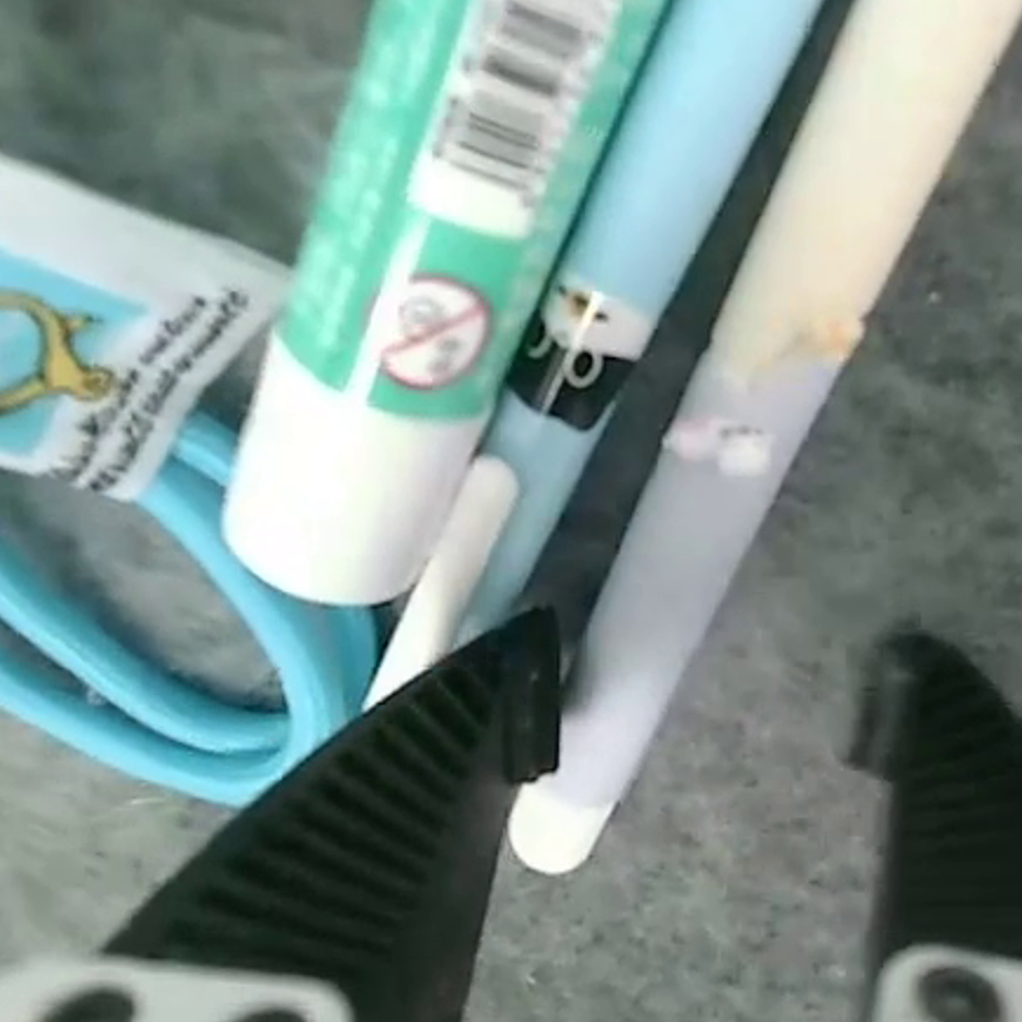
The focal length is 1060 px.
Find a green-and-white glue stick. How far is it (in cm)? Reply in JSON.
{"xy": [513, 22], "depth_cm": 8.0}
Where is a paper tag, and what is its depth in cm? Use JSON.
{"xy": [52, 325], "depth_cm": 9.8}
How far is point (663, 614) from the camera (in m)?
0.116
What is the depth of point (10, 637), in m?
0.127
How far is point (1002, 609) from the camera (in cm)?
12.2
